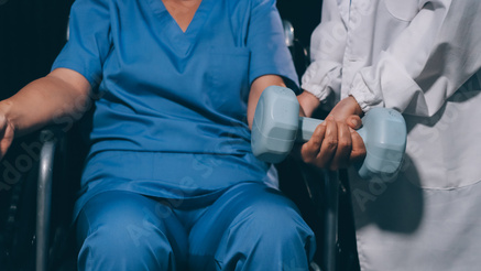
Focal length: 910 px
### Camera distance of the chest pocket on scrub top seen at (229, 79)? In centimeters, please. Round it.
about 203 cm

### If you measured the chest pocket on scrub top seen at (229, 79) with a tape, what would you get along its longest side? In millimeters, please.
about 150 mm

